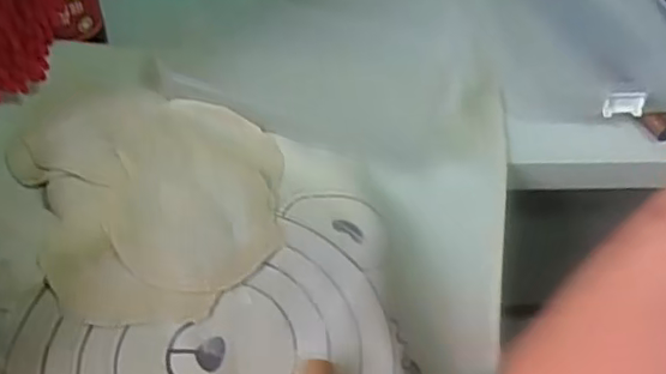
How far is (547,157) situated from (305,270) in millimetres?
290

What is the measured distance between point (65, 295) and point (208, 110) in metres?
0.223

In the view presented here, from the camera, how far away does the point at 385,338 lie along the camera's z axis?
21.88 inches

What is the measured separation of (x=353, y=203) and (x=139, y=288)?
7.84 inches

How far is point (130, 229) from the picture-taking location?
580 mm

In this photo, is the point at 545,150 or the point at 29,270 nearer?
the point at 29,270

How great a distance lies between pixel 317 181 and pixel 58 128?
0.788ft

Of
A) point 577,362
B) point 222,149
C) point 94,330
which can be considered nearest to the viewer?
point 577,362

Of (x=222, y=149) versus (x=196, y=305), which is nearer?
(x=196, y=305)

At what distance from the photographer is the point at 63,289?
0.560 meters

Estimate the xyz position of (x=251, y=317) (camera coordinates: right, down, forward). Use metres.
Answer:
(-0.065, 0.104, 0.572)

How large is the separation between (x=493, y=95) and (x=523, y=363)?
0.432m

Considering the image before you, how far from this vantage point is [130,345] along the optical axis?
54.1 cm

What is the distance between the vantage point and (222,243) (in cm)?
59.8

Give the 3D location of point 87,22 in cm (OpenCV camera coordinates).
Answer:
(-24.5, -16.5, 71.1)

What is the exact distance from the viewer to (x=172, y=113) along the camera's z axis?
689 millimetres

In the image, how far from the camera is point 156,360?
537 mm

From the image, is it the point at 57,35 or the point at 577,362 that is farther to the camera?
the point at 57,35

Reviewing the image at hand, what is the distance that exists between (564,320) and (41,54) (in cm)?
50.9

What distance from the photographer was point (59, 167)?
2.047 feet

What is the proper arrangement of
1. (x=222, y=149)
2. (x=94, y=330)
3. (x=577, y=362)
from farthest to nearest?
(x=222, y=149), (x=94, y=330), (x=577, y=362)

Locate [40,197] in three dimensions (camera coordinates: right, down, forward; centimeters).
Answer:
(-24.9, 0.8, 61.1)

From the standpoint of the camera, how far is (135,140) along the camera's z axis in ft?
2.125
